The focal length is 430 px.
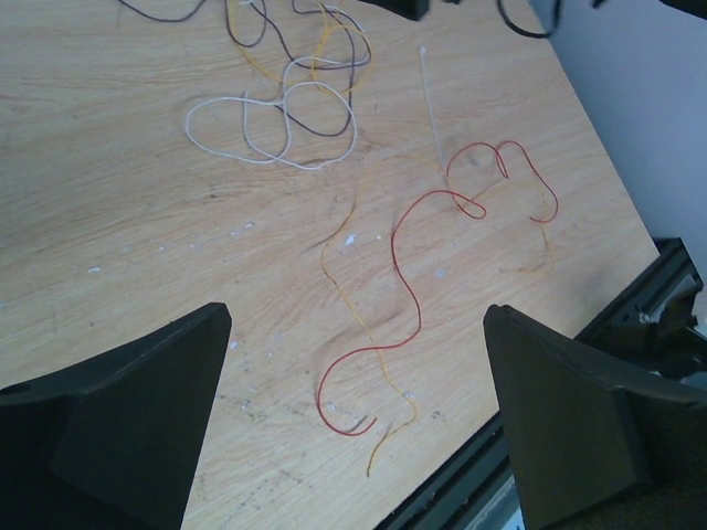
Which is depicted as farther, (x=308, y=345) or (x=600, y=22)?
(x=600, y=22)

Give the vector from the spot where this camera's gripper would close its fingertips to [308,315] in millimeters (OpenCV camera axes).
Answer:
(-36, 29, 261)

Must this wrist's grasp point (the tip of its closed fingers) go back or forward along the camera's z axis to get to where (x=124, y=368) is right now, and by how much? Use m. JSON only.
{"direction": "back", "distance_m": 0.062}

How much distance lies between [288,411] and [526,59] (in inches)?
24.93

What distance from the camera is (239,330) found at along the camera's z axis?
0.379 metres

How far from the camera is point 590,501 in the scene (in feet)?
0.266

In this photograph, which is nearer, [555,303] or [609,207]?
[555,303]

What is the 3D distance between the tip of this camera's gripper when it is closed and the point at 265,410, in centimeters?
25.7

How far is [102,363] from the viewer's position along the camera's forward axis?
9.0 centimetres

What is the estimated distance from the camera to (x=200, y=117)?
408mm

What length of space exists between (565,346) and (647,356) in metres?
0.536

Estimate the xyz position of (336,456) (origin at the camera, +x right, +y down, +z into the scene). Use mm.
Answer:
(-16, 173, 392)

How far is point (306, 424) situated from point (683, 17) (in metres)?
0.771

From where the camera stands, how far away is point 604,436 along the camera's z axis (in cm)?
7.6

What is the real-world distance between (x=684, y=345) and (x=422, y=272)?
30.6 centimetres

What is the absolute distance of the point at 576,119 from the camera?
698mm

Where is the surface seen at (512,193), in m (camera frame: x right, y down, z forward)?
(0.214, -0.098, 0.584)

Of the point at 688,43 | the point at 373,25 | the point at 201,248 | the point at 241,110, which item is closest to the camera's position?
the point at 201,248

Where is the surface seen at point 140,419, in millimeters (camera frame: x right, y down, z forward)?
(-44, 32, 89)

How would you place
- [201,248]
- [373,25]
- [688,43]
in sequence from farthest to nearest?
1. [688,43]
2. [373,25]
3. [201,248]

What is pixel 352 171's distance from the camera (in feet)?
1.554

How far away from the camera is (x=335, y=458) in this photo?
0.391m

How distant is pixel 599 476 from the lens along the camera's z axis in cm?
7.8

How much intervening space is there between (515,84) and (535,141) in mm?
94

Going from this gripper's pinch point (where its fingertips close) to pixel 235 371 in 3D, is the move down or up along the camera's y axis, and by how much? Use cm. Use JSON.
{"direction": "down", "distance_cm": 7.2}

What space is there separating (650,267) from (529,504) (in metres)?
0.738

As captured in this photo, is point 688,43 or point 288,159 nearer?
point 288,159
